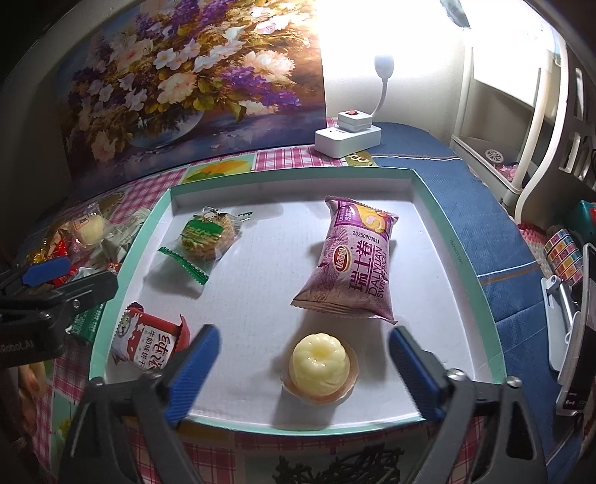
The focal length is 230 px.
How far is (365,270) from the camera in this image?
5.40 inches

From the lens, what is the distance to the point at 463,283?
0.148 metres

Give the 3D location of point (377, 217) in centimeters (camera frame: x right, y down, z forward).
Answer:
(5.7, -3.4, 16.5)

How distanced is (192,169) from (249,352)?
31.2 centimetres

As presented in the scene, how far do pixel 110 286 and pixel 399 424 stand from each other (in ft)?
0.633

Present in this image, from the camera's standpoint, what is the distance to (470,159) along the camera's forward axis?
13.51 inches

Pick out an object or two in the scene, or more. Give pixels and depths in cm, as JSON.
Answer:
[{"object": "white power strip", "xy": [348, 136], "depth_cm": 28.5}]

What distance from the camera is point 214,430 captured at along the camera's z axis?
11.3cm

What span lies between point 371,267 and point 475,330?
98 mm

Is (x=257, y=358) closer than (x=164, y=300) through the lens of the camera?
Yes

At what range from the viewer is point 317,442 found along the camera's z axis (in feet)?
0.353

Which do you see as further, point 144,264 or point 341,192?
point 341,192

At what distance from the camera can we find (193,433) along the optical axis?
110mm

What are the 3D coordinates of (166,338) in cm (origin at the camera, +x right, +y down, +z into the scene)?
(-8.9, 5.0, 12.6)

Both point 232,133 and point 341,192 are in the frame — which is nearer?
point 341,192

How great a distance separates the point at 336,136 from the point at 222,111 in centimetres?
18.7

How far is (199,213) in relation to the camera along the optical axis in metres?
0.206

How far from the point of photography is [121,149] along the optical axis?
302 mm
